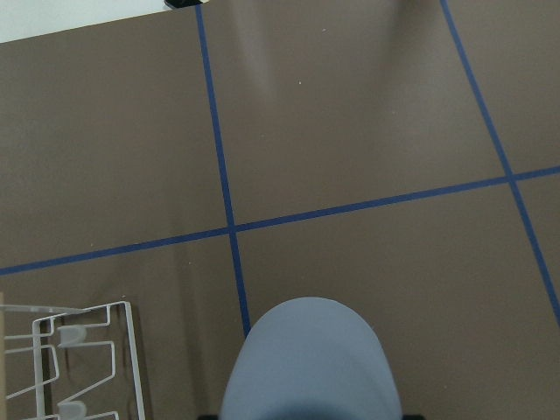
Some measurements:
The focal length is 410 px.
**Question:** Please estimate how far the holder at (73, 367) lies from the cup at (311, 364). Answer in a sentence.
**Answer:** From the holder at (73, 367) to the cup at (311, 364) it is 20.7 inches.

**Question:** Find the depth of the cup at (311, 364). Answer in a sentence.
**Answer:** The cup at (311, 364) lies at roughly 5.1 inches from the camera.

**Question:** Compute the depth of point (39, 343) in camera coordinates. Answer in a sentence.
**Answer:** The distance between the lens and point (39, 343) is 21.6 inches.

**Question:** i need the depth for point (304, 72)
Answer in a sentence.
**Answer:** Point (304, 72) is at a depth of 25.1 inches.

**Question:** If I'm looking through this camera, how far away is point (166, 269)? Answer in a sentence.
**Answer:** The camera sees point (166, 269) at a depth of 22.4 inches.

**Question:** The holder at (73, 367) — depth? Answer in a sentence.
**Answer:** Looking through the camera, the holder at (73, 367) is about 21.3 inches away.

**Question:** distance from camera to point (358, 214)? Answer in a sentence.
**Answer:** Point (358, 214) sits 22.6 inches from the camera.

